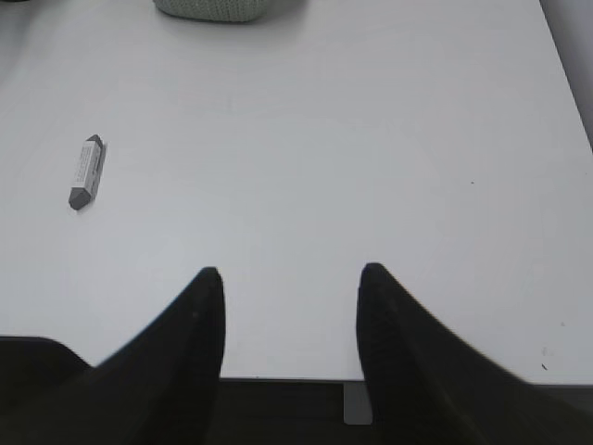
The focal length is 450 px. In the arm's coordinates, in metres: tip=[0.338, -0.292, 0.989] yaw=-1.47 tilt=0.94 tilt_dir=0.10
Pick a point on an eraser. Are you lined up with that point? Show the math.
Eraser: pixel (89, 169)
Going straight down, the gripper lands at: (292, 397)
Gap right in the image ≈ -0.159 m
Gap up in the image ≈ 0.170 m
Image right, in the arm's axes = (cos(yaw), sin(yaw)) = (cos(-1.47), sin(-1.47)) = (0.101, -0.995)
Image up, in the arm's axes = (-sin(yaw), cos(yaw)) = (0.995, 0.101)
Move = gap right × image right + gap up × image up = -0.159 × (0.101, -0.995) + 0.170 × (0.995, 0.101) = (0.153, 0.175) m
Target = tip + move = (0.338, -0.292) + (0.153, 0.175) = (0.491, -0.117) m
Length of the move = √(0.153² + 0.175²) = 0.232 m
Lined up (within 0.02 m)? 0.232 ≥ 0.02, so no
